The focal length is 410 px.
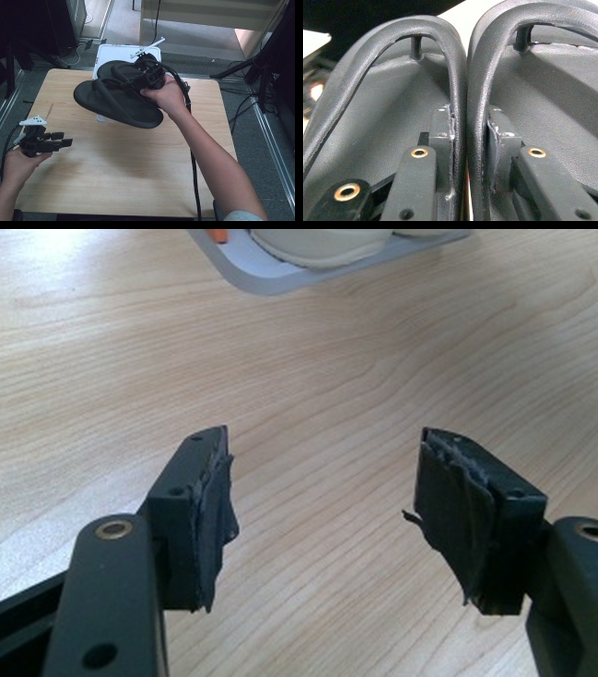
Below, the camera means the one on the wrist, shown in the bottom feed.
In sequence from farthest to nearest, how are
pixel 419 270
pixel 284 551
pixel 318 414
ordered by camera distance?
1. pixel 419 270
2. pixel 318 414
3. pixel 284 551

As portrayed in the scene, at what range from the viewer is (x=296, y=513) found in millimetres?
171

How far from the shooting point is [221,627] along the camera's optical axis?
5.58 inches

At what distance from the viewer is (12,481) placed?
14.0 centimetres

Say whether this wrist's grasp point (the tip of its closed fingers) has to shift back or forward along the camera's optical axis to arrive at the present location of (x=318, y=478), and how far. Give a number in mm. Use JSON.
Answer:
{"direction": "forward", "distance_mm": 71}

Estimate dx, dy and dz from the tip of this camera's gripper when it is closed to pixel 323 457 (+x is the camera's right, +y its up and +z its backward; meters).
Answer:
(0.006, 0.000, -0.076)

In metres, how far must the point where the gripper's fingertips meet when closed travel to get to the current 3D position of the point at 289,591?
0.068

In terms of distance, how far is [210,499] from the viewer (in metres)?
0.085

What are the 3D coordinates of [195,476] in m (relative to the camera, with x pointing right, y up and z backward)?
(-0.021, -0.005, -0.080)

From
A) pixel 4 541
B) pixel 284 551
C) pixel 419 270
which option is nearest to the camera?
pixel 4 541

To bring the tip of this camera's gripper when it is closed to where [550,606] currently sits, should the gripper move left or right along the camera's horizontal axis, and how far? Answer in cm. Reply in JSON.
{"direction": "right", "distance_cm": 3.7}

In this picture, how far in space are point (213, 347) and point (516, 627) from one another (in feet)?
0.620

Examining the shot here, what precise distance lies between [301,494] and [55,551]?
0.312ft

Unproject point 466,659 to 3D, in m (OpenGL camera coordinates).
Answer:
(0.068, -0.084, -0.167)

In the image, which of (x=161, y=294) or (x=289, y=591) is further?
(x=161, y=294)

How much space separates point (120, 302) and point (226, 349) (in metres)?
0.055

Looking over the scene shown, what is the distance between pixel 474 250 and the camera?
0.323 meters

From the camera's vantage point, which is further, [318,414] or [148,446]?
[318,414]

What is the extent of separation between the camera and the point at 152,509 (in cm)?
7.3

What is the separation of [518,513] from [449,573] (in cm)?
12.2

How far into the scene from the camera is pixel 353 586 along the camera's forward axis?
16.5cm

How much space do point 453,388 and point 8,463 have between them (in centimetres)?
22.2

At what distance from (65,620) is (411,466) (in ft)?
0.576

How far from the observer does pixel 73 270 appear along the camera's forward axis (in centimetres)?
19.0

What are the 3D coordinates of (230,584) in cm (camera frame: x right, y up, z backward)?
(-2.5, -4.9, -14.9)

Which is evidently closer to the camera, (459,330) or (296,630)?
(296,630)

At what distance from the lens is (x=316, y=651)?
14.9cm
